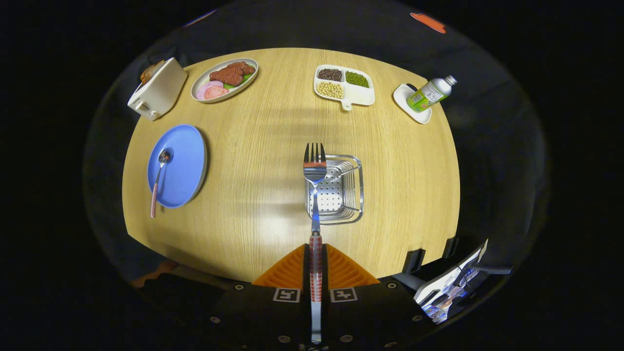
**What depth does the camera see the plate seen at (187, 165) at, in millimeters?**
Approximately 261mm.

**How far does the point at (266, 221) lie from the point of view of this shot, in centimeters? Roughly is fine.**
About 28cm from the camera.

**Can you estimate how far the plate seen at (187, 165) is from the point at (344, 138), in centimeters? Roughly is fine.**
Around 34cm.

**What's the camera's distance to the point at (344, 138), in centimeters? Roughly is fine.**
I'd estimate 31cm.

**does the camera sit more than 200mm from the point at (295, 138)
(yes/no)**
yes

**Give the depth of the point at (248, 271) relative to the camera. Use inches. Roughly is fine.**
It's 10in away.

